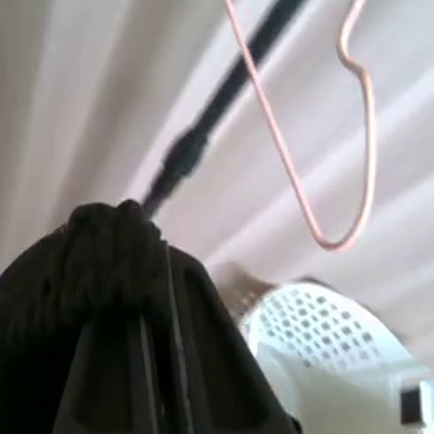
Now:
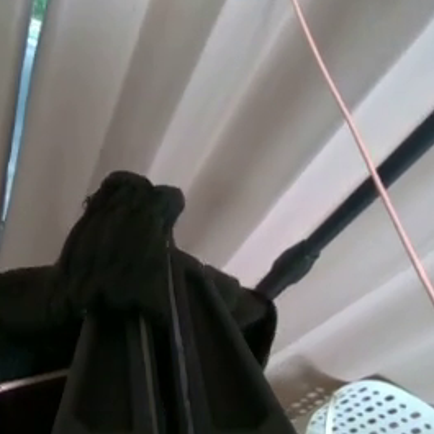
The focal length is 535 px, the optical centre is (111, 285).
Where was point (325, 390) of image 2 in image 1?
[256, 295]
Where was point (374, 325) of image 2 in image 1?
[299, 226]
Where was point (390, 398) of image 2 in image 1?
[321, 300]
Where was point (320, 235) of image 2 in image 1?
[206, 122]
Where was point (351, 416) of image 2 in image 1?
[285, 320]
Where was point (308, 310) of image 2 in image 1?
[231, 214]
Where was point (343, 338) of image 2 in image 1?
[270, 242]
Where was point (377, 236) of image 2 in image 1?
[292, 130]
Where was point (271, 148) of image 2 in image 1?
[170, 32]
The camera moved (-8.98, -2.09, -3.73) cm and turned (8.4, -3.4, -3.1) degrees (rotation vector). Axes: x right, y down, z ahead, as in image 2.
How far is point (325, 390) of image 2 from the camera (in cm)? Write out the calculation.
Match in image 1: (256, 295)
Lens distortion: small
Without the rotation = (256, 295) rotated by (-8.4, 3.4, 3.1) degrees = (290, 384)
Shift in x = 290 - 325 = -35 px
Pixels from centre = 290 - 111 = 179 px
Depth = (focal length * move right - pixels from centre * move ahead) / shift = (535 * (-8.98) - 179 * (-3.73)) / (-35) = (-4804.3 - (-667.67)) / (-35) = -4136.63 / (-35) = 118.2 cm
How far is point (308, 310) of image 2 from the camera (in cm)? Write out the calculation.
Match in image 1: (231, 214)
Lens distortion: small
Without the rotation = (231, 214) rotated by (-8.4, 3.4, 3.1) degrees = (265, 300)
Shift in x = 265 - 308 = -43 px
Pixels from centre = 265 - 111 = 154 px
Depth = (focal length * move right - pixels from centre * move ahead) / shift = (535 * (-8.98) - 154 * (-3.73)) / (-43) = (-4804.3 - (-574.42)) / (-43) = -4229.88 / (-43) = 98.4 cm
